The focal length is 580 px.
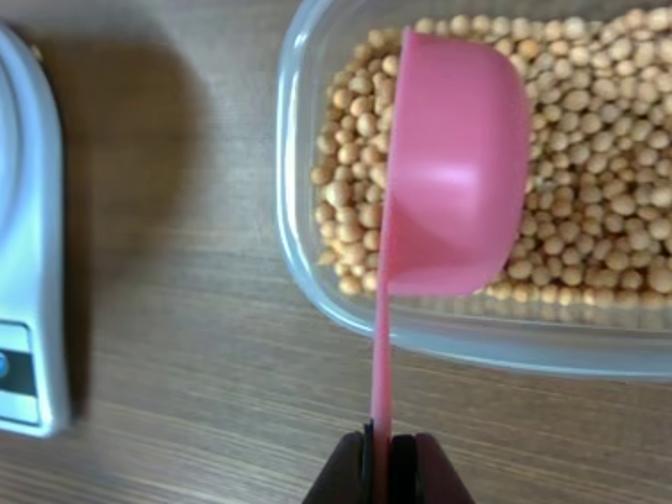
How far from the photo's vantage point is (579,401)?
21.0 centimetres

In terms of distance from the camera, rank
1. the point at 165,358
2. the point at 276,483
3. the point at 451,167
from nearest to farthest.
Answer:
1. the point at 451,167
2. the point at 276,483
3. the point at 165,358

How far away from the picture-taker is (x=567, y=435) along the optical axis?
0.212 meters

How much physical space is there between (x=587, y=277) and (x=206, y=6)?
210 millimetres

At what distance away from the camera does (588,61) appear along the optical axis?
178mm

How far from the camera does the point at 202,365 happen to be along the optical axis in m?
0.283

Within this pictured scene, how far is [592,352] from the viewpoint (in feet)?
0.464

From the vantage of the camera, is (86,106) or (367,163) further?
(86,106)

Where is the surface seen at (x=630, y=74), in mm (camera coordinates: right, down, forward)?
(93, -56, 174)

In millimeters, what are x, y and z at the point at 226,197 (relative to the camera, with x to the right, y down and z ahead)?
(-50, -25, 274)

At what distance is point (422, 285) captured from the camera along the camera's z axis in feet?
0.471

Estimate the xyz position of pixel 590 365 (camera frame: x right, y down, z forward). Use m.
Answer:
(0.065, 0.029, 0.142)

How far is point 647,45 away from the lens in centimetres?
17.0

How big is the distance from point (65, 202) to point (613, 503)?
0.292 metres

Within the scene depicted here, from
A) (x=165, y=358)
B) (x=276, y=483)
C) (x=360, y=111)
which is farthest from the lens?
(x=165, y=358)

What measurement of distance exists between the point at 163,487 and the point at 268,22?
0.228m

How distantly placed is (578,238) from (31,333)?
0.262 metres

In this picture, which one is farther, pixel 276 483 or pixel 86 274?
pixel 86 274

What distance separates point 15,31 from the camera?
1.075 ft

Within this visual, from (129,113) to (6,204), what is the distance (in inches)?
2.83

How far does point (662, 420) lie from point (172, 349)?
21.7 centimetres

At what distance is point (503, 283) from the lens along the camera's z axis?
0.598ft

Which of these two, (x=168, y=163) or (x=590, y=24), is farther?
(x=168, y=163)
